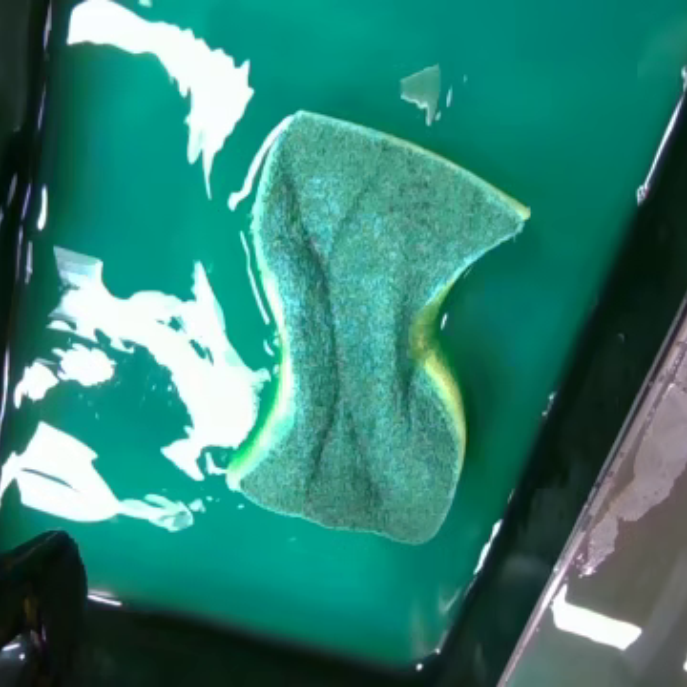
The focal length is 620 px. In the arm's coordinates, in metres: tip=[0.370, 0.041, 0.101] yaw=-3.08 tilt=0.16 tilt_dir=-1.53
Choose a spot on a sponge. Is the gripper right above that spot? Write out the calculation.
Sponge: pixel (378, 218)
Going straight down, the gripper lands at: (391, 384)
Error right in the picture ≈ -0.003 m
Error up in the picture ≈ 0.045 m
Picture right, in the arm's axes = (cos(yaw), sin(yaw)) = (cos(-3.08), sin(-3.08)) = (-0.998, -0.062)
Picture up, in the arm's axes = (-sin(yaw), cos(yaw)) = (0.062, -0.998)
Move = error right × picture right + error up × picture up = -0.003 × (-0.998, -0.062) + 0.045 × (0.062, -0.998) = (0.006, -0.045) m
Goal = tip + move = (0.370, 0.041) + (0.006, -0.045) = (0.376, -0.004) m
Distance to move = √(0.006² + (-0.045)²) = 0.045 m
Lined up (within 0.02 m)? 0.045 ≥ 0.02, so no
